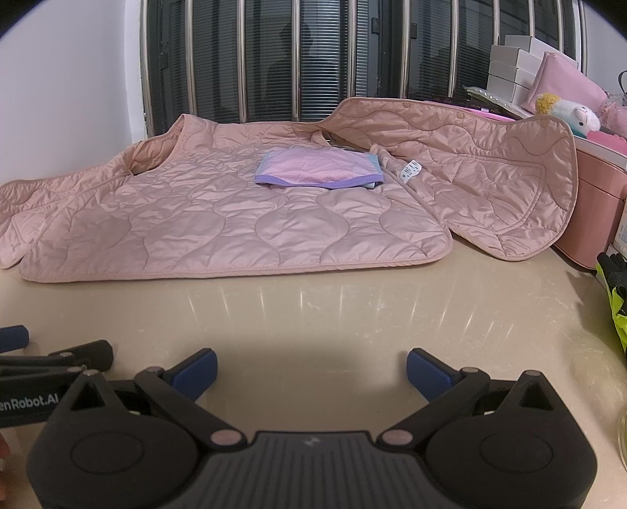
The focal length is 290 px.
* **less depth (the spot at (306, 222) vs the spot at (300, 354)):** spot at (300, 354)
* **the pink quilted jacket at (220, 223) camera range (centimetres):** 27.9
